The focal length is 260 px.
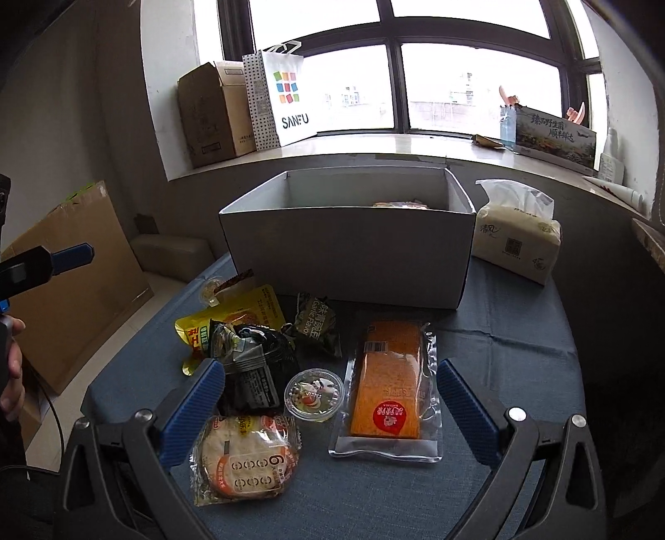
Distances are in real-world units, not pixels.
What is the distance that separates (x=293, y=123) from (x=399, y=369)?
0.965 meters

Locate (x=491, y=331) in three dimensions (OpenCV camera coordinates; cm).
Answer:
(18.2, 4.9, 24.0)

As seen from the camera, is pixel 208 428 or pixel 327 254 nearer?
pixel 208 428

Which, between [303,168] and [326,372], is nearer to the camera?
[326,372]

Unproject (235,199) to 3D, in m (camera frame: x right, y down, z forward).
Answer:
(-0.272, -0.260, 0.686)

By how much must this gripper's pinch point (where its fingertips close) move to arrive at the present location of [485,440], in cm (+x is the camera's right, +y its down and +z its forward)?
(4.9, 1.2, -7.0)

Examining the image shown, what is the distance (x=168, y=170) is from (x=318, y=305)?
89.9cm

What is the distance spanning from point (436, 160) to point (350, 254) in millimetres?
309

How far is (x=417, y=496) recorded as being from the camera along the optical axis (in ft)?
0.430

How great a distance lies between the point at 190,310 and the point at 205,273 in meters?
0.100

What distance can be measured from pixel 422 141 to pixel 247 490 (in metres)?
0.800

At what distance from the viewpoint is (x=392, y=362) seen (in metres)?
0.218

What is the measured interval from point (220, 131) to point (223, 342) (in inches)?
32.76

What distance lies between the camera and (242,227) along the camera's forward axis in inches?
11.27

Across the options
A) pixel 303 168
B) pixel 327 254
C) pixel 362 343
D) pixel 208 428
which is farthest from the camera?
pixel 303 168

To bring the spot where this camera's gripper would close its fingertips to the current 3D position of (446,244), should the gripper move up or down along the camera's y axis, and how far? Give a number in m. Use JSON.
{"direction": "up", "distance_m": 0.079}

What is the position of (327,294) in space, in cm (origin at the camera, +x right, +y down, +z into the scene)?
(0.0, 0.9, 31.5)

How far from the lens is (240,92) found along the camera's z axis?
2.195 ft

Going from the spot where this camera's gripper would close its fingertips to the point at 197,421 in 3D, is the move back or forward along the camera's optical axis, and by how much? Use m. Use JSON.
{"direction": "back", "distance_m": 0.053}

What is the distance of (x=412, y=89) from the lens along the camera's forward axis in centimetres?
73.6

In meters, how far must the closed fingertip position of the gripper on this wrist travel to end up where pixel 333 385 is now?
0.075

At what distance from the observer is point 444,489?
0.426 ft

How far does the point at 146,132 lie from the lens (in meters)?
0.651

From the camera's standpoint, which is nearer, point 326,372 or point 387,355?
point 326,372

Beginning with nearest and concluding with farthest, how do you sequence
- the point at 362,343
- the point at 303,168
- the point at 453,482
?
the point at 453,482, the point at 362,343, the point at 303,168

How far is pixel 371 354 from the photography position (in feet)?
0.758

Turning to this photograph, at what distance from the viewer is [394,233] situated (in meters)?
0.240
